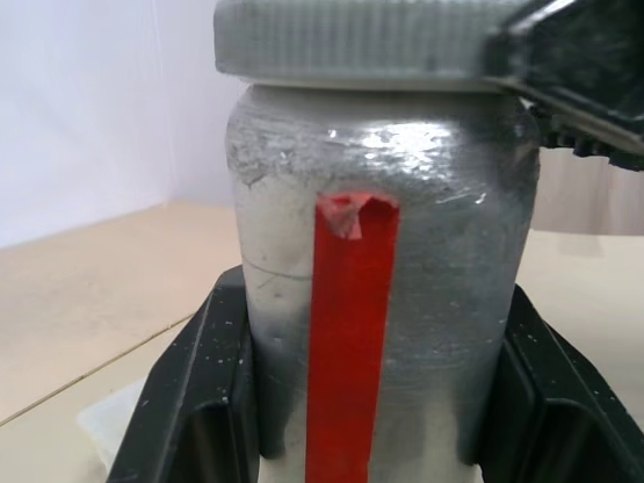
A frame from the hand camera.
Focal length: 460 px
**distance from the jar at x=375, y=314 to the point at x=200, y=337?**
about 2.8 cm

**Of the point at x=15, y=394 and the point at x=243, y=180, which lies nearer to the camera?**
the point at x=243, y=180

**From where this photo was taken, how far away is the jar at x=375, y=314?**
about 5.7 cm

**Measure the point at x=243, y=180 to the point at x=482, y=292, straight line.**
about 3.4 cm

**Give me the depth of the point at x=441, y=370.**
about 6.1 cm

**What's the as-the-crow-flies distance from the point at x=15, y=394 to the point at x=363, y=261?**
about 33.8 cm

